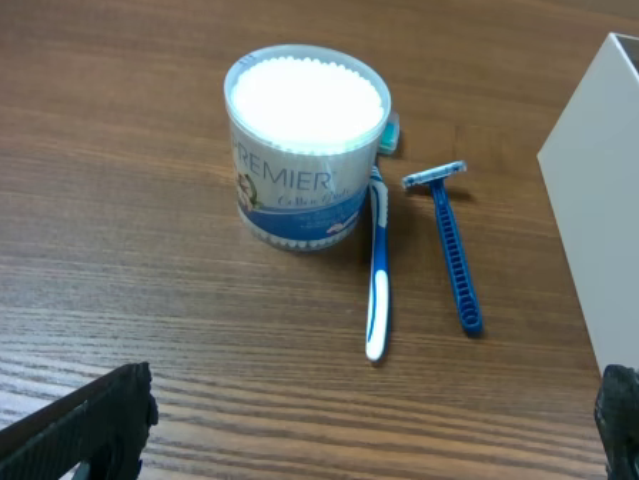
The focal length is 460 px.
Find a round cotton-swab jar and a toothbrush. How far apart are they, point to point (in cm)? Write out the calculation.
Round cotton-swab jar: pixel (305, 95), depth ≈ 22.2 cm
Toothbrush: pixel (378, 307), depth ≈ 23.3 cm
Difference across the image ≈ 10.9 cm
Depth difference = 23.3 - 22.2 = 1.1 cm
Total distance = sqrt(difference across the image^2 + depth difference^2) = sqrt(10.9^2 + 1.1^2) = 11.0 cm
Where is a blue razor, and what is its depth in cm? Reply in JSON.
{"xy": [431, 177], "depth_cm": 29.7}
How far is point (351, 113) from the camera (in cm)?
22.2
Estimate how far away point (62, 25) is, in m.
0.35
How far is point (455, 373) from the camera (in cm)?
23.1
